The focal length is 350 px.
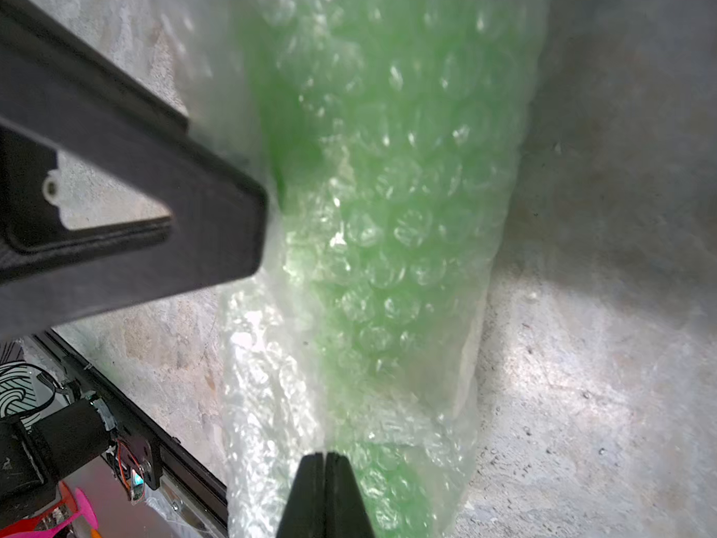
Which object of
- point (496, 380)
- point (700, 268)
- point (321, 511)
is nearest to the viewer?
point (321, 511)

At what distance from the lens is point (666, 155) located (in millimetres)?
110

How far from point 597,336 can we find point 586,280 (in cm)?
1.9

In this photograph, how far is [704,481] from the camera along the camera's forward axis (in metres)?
0.12

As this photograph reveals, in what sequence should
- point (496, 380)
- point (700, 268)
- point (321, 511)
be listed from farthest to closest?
point (496, 380) → point (700, 268) → point (321, 511)

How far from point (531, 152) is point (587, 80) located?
22 millimetres

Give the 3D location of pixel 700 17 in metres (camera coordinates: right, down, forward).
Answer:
(0.087, -0.060, 0.101)

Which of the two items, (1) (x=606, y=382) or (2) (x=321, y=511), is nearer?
(2) (x=321, y=511)

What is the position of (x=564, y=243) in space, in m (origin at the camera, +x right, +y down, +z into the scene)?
(0.068, -0.008, 0.127)

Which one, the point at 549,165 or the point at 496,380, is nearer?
the point at 549,165

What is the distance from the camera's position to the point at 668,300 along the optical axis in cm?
11.8

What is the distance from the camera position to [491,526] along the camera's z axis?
0.548 ft

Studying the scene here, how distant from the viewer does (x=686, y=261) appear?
0.374ft

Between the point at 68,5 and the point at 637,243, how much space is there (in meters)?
0.36

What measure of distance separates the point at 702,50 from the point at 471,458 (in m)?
0.15

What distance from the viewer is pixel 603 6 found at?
10.9cm

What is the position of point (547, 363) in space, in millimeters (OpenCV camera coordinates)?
(69, 33, 139)

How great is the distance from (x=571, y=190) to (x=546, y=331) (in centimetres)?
4.7

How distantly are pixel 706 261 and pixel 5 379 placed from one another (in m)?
0.82

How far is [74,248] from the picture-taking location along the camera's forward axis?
5.6cm

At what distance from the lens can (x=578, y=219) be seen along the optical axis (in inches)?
4.86

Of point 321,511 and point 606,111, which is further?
point 606,111

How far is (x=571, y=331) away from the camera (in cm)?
13.2
